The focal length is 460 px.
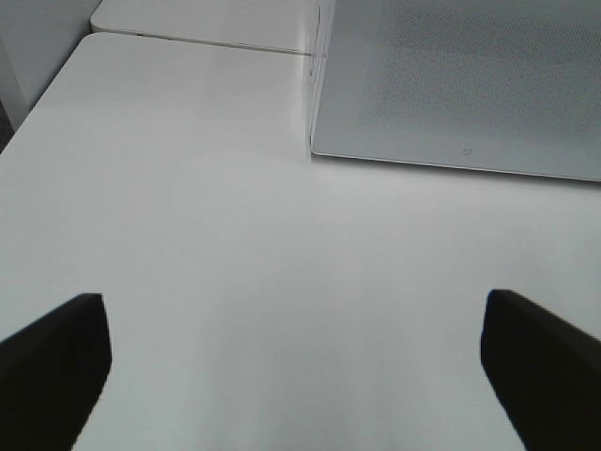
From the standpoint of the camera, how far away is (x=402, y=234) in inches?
18.13

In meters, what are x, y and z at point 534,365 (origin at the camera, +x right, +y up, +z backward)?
(0.050, -0.034, -0.099)

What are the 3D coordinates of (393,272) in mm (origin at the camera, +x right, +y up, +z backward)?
(88, -63, -428)

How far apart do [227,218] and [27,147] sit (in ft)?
0.781

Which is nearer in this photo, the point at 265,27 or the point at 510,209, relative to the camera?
the point at 510,209

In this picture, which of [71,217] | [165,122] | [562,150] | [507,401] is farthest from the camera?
[165,122]

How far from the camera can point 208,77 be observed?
24.46 inches

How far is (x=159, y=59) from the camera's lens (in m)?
0.640

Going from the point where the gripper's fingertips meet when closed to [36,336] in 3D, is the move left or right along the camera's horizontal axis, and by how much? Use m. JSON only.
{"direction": "left", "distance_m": 0.052}

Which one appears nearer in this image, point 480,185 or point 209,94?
point 480,185

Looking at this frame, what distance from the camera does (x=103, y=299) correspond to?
0.387 m

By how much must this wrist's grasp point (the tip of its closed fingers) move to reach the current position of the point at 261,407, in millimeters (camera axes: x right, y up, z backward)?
(-27, -115, -218)

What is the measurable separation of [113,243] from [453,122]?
0.349 m

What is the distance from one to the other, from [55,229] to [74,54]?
1.030 feet

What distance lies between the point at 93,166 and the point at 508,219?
1.438 ft

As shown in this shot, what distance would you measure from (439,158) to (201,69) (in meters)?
0.339

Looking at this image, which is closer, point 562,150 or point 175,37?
point 562,150

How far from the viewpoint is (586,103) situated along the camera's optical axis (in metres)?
0.444

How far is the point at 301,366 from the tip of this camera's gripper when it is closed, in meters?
0.258

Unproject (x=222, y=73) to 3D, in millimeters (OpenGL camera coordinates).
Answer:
(-104, 178, -629)

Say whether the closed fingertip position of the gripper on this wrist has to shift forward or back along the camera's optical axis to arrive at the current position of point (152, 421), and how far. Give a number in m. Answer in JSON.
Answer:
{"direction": "forward", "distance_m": 0.206}

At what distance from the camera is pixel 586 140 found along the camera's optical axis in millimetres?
477

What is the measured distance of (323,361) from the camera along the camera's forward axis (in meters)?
0.367

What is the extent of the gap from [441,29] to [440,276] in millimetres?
218

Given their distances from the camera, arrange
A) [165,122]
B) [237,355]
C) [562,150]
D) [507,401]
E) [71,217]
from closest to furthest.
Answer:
[507,401], [237,355], [71,217], [562,150], [165,122]

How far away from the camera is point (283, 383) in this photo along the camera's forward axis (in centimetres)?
35.2

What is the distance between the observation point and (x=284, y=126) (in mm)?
563
